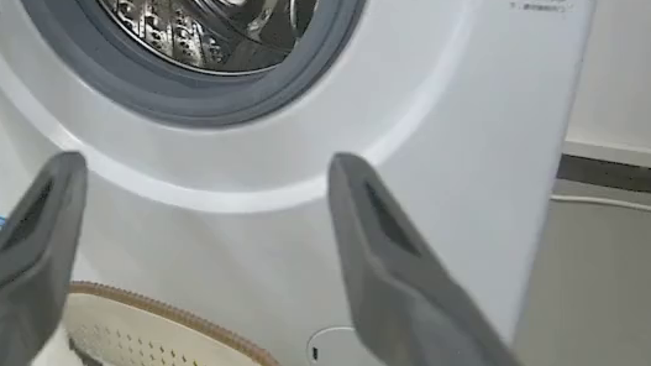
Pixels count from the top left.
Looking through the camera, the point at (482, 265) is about 501 millimeters away.
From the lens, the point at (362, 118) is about 486 millimeters away.
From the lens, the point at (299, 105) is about 499 millimeters away.
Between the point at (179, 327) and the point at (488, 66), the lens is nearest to the point at (488, 66).
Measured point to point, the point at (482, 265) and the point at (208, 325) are 238 millimeters apart.
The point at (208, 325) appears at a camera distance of 549 millimeters.
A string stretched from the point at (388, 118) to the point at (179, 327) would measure 273 millimeters.
